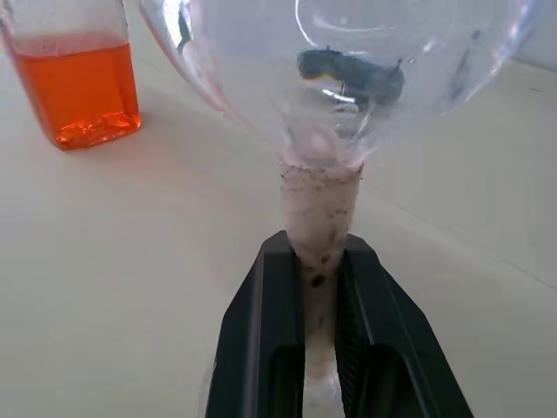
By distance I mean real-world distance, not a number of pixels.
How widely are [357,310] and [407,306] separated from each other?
1.0 cm

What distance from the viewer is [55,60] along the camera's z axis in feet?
0.580

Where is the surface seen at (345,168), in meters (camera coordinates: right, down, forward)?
(0.014, -0.008, 0.067)

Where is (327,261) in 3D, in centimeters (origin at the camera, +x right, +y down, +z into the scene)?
(1.2, 1.1, 7.3)

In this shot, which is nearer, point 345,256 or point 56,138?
point 345,256

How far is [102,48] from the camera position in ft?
0.624

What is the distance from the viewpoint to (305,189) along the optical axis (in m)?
0.067

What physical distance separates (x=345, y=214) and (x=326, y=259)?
11 millimetres

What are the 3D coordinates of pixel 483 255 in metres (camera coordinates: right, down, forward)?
(0.104, 0.022, 0.168)

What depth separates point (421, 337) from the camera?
6.2 centimetres

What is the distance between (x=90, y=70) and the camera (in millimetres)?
192

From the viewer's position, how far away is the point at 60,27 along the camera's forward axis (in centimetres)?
17.1

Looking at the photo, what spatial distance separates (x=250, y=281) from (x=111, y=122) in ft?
0.617

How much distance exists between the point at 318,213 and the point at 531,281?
14.7 centimetres

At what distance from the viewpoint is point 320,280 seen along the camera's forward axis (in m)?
0.075

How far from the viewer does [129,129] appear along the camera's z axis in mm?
222

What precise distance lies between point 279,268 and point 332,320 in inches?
0.77

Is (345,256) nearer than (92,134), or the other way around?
(345,256)

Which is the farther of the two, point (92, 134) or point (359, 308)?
point (92, 134)

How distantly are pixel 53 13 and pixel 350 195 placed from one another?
184mm

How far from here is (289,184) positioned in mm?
69
